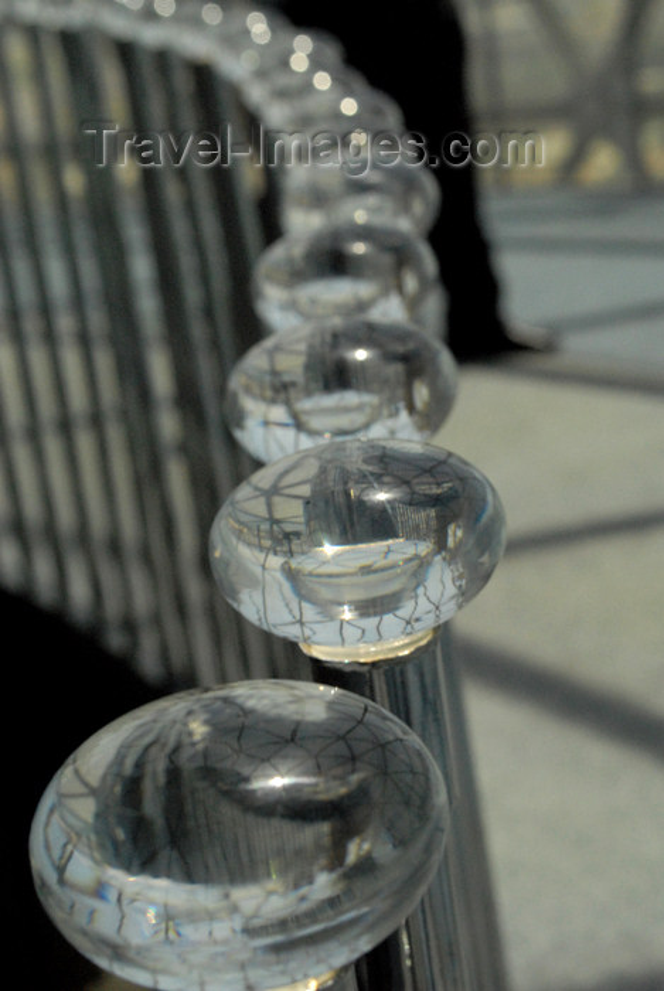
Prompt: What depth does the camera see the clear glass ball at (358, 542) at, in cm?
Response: about 60.4 centimetres

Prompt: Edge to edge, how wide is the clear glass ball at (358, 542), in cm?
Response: about 10.0 centimetres

